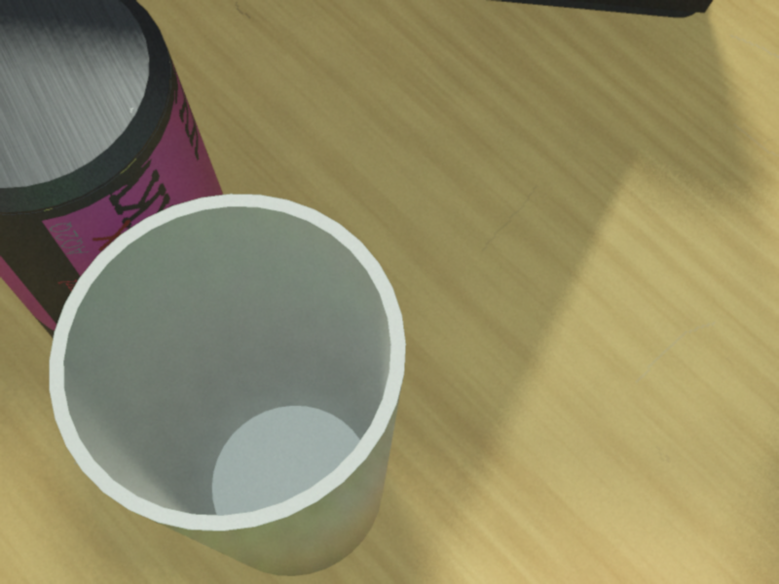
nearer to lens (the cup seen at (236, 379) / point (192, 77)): The cup seen at (236, 379)
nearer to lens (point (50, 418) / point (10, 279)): Point (10, 279)
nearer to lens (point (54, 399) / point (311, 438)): Point (54, 399)
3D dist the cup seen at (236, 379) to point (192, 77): 129 millimeters
